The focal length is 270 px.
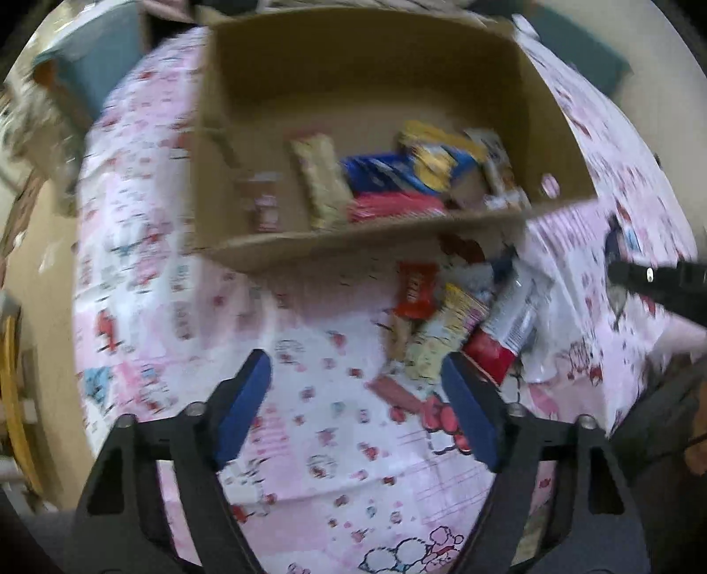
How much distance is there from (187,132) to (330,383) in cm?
31.0

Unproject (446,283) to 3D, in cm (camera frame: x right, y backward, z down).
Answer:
(6.6, -19.0, 0.0)

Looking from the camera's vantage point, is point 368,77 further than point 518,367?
Yes

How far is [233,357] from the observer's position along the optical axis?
17.2cm

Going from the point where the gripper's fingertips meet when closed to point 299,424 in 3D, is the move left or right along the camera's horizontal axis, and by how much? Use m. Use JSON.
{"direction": "left", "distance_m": 0.037}

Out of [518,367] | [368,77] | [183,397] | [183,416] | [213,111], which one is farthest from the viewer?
[368,77]

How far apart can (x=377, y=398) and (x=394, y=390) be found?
1.3cm

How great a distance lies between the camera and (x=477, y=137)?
9.02 inches

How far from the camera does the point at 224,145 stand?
166mm

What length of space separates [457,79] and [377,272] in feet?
0.779

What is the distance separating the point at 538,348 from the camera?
185mm

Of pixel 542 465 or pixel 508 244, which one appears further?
pixel 508 244

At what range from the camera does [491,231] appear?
232mm

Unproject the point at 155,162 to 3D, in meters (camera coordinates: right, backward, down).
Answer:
(-0.225, -0.223, -0.136)

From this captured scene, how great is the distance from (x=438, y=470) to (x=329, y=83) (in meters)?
0.342

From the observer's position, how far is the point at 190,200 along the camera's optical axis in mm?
101

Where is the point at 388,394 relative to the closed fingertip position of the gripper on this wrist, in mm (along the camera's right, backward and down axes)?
(23, -41, 40)

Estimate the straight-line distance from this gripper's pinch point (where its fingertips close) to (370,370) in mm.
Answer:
57

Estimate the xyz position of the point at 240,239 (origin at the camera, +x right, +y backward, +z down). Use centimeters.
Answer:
(-4.8, -10.6, -1.8)

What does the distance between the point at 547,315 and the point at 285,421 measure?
9.16 inches

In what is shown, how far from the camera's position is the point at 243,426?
0.075 meters

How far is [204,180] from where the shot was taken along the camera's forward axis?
0.119 meters

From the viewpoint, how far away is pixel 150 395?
0.151 meters

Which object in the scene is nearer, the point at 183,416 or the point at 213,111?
the point at 183,416

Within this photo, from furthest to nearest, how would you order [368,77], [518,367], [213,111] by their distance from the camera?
[368,77] > [518,367] > [213,111]

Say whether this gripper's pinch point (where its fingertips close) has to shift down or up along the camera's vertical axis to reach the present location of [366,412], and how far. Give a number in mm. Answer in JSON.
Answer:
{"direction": "down", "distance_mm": 52}

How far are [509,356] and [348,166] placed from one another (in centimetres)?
18.3
